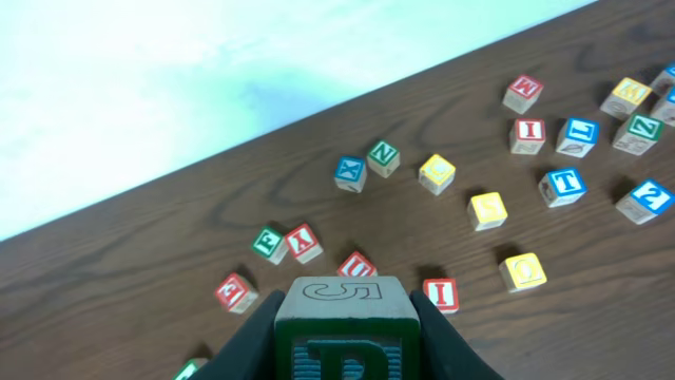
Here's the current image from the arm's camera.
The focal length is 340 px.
**Question:** Compare the depth of the wooden cube at (345, 321) and the yellow-faced cube at (521, 269); which is closer to the camera?
**Answer:** Going with the wooden cube.

**Question:** The green-marked cube at (270, 247) — how wide is it in reality? No need to be exact.
**Answer:** Probably around 39 mm.

**Question:** Estimate the camera's range to the green-marked cube at (270, 247). No need to be exact.
**Answer:** It's roughly 388 mm from the lens.

**Question:** The wooden cube at (345, 321) to the green-marked cube at (270, 247), how far? No need to be exact.
**Answer:** Roughly 331 mm.

